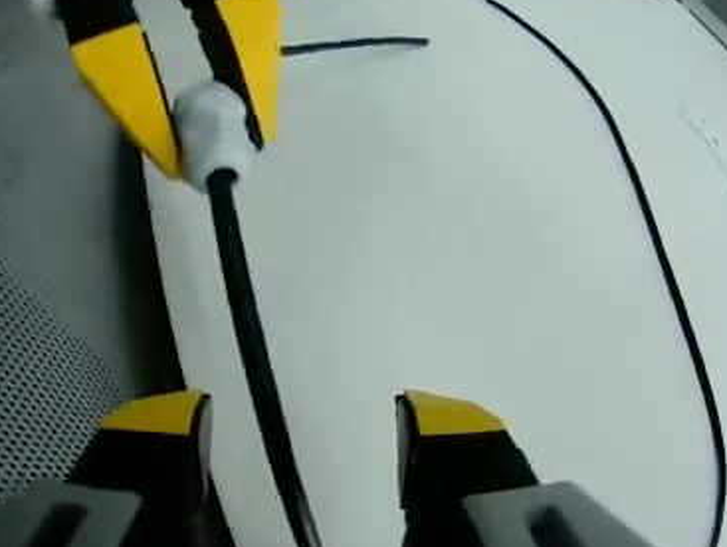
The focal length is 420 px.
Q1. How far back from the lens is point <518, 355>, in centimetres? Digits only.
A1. 21.5

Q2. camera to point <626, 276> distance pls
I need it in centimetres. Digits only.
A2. 25.0

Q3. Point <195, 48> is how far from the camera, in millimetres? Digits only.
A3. 285

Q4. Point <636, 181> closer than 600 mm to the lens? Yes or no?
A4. Yes.

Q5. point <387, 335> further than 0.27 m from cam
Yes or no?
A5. No.

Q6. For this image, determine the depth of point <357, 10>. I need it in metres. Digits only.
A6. 0.339

